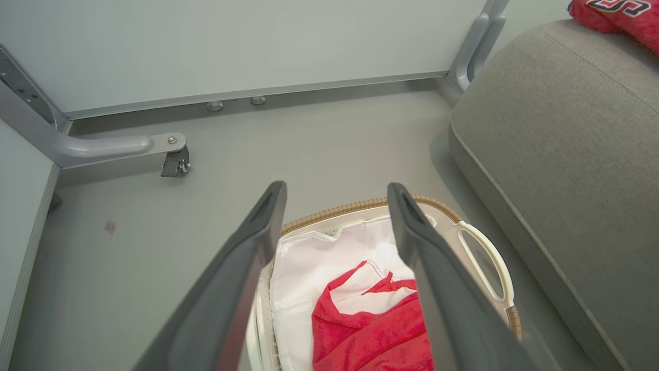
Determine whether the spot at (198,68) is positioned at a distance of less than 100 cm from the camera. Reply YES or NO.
YES
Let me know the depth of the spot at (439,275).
around 6.6 cm
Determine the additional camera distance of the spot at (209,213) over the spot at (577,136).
around 15.8 cm
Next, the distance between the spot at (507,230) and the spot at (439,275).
around 49.3 cm
